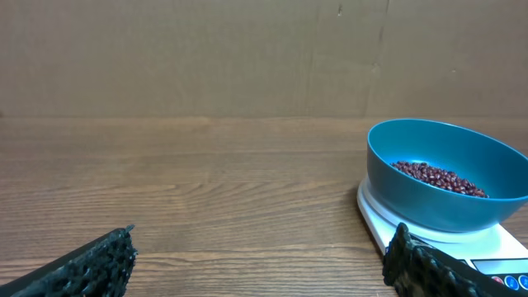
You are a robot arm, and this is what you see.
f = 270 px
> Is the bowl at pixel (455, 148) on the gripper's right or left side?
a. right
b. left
a. right
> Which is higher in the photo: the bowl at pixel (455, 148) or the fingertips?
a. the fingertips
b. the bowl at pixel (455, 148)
b. the bowl at pixel (455, 148)
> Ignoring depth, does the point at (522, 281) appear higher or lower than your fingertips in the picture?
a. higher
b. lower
b. lower
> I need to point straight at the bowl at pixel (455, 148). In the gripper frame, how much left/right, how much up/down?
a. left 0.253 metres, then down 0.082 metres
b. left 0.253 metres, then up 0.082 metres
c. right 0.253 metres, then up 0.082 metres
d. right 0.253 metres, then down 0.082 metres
d. right 0.253 metres, then down 0.082 metres
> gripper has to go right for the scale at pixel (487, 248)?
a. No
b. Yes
b. Yes
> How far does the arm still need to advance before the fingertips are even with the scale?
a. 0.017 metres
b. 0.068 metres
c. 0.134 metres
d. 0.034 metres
c. 0.134 metres
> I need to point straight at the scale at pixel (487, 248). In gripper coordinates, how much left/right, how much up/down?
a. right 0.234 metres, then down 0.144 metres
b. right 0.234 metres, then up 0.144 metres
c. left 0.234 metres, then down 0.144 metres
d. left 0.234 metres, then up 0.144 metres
a. right 0.234 metres, then down 0.144 metres
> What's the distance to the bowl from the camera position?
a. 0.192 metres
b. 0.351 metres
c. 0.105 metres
b. 0.351 metres
